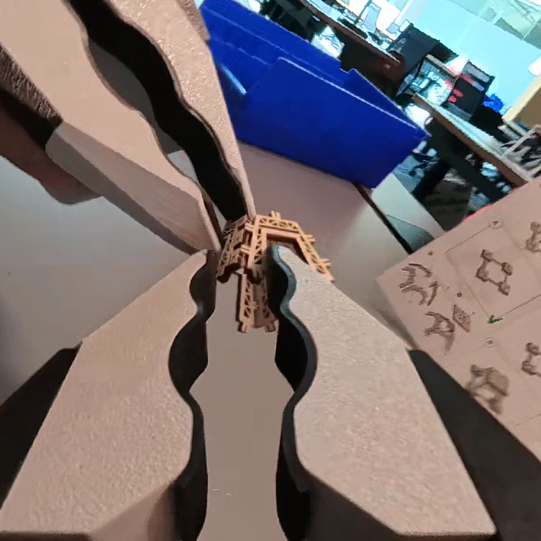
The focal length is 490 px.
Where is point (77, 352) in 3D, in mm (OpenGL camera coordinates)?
(-37, -16, -90)

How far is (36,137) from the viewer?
5.24 inches

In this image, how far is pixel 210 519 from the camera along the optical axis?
19.8 cm

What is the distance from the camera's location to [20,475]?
6.6 centimetres

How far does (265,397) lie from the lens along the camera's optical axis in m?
0.273

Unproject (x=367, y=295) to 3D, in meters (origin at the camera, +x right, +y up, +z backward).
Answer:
(0.086, -0.024, -0.452)

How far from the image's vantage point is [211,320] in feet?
0.985

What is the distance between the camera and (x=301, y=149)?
2.063ft

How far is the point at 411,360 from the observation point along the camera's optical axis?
0.093 meters

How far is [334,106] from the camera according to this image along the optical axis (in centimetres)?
59.0

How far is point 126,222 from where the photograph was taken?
330mm

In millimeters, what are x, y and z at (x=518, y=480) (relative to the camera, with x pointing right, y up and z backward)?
(35, -30, -71)
